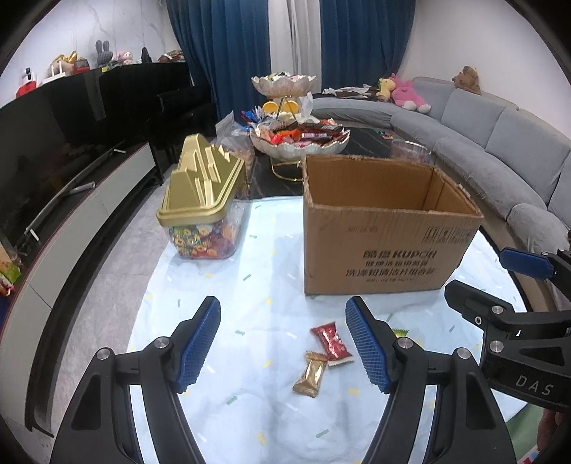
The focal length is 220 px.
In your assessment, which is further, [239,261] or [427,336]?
[239,261]

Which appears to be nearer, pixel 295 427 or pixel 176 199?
pixel 295 427

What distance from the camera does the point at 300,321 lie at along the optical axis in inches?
10.93

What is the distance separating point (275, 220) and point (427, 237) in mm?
292

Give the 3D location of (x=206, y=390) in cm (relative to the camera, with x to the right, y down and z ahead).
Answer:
(-9.2, 17.9, 21.0)

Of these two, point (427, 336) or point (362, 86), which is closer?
point (427, 336)

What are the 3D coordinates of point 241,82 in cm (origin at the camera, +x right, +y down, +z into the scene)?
(-47.2, -181.5, 197.6)

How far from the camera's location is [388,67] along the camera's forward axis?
1799 millimetres

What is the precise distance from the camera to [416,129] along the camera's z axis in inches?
47.89

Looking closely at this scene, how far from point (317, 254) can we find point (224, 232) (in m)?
0.17

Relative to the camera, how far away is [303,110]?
75.8 centimetres

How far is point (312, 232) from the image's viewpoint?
223mm

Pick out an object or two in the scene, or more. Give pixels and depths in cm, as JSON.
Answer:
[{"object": "red candy wrapper", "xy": [332, 342], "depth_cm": 23.7}, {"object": "gold foil candy", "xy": [309, 373], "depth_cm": 21.5}, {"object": "pale blue cloth-covered desk", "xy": [214, 271], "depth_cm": 34.8}]

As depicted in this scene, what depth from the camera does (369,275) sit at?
0.27 metres

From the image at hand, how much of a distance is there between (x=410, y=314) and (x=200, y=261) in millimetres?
350

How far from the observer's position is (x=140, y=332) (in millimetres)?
260

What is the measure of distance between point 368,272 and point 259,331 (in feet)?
0.52

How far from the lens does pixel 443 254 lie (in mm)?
228
